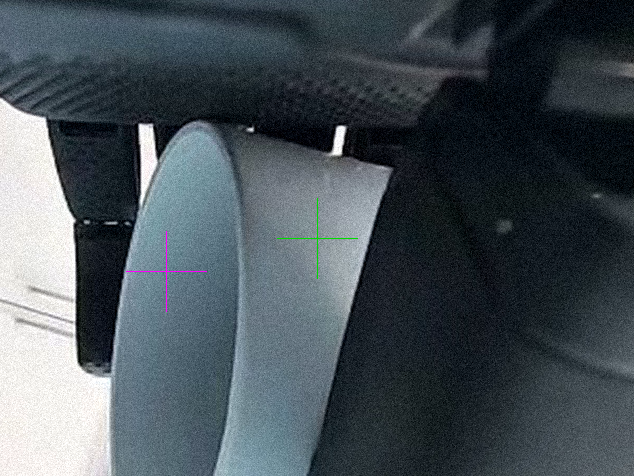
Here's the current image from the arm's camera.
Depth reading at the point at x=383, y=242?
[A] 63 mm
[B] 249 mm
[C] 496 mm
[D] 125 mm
[A] 63 mm
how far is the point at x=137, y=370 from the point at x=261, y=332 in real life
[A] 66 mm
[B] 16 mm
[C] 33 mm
[A] 66 mm
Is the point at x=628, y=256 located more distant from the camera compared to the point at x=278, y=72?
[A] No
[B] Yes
[A] No
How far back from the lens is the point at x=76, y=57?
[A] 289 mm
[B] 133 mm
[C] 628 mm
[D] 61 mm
[D] 61 mm
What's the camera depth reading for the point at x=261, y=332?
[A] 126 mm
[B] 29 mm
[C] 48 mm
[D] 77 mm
[D] 77 mm
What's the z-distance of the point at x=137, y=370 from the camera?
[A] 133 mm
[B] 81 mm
[A] 133 mm
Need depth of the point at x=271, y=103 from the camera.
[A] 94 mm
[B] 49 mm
[A] 94 mm
